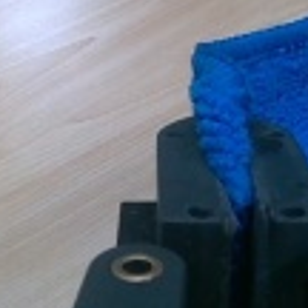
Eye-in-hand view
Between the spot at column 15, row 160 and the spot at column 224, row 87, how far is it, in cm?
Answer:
23.2 centimeters.
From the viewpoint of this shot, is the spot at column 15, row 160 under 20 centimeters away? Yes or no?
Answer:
No.
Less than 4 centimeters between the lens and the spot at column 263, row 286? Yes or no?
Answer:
No.
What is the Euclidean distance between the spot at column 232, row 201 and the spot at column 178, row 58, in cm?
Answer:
30.4 centimeters.
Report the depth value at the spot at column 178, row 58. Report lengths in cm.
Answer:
38.7 centimeters.
